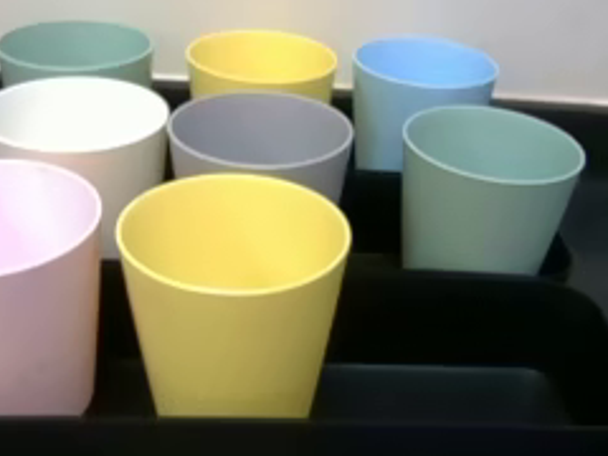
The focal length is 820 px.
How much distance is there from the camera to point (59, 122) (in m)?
0.38

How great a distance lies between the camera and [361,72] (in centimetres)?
42.6

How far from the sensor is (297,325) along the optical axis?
273 mm

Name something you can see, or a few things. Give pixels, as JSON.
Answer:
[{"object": "yellow cup", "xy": [231, 295]}, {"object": "black tray", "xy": [464, 404]}]

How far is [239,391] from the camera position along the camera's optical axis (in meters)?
0.28

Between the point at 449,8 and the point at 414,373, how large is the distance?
252 mm

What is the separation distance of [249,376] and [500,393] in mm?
127

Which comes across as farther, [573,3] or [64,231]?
[573,3]

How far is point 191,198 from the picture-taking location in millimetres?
310

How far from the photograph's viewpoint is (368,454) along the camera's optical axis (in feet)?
0.93

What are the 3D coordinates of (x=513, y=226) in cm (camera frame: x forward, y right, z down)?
(34.4, 8.9, 0.0)

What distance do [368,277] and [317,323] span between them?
68 millimetres

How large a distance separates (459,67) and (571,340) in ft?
0.59

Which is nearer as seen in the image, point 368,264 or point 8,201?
point 8,201

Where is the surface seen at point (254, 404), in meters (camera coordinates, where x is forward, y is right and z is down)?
(0.287, -0.017, 0.062)

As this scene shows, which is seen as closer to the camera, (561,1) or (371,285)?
(371,285)

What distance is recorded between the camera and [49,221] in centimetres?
31.2

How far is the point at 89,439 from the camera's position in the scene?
27.4 centimetres
